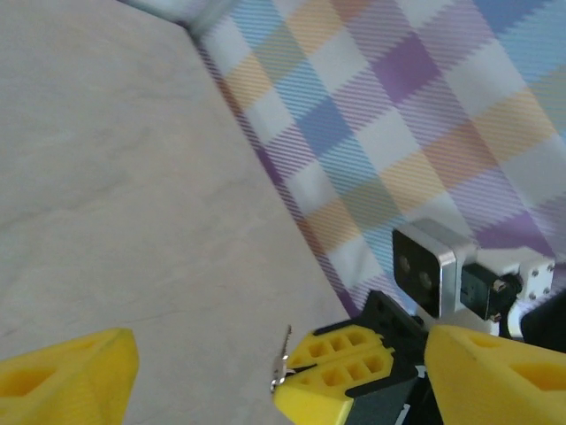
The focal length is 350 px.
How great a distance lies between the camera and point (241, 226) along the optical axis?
524 millimetres

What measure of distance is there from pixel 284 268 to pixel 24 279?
0.360 m

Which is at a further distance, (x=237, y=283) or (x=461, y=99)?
(x=461, y=99)

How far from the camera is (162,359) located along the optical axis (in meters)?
0.323

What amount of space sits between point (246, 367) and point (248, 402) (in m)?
0.037

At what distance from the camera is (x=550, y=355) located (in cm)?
7.1

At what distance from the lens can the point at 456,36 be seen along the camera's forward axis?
0.560 meters

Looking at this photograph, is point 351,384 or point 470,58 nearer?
point 351,384

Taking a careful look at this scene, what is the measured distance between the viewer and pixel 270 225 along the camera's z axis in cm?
58.7

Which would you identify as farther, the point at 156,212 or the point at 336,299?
the point at 336,299

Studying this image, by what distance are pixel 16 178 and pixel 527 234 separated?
700 mm

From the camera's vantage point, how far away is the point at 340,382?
0.176m

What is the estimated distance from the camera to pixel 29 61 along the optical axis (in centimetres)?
36.8

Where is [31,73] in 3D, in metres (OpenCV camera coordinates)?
(-0.260, -0.147, 0.362)

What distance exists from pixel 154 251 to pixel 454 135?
515mm

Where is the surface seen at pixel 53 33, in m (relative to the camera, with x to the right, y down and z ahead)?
(-0.271, -0.218, 0.415)

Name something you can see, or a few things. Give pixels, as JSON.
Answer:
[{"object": "key", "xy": [283, 359]}]

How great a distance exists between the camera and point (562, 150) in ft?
1.741
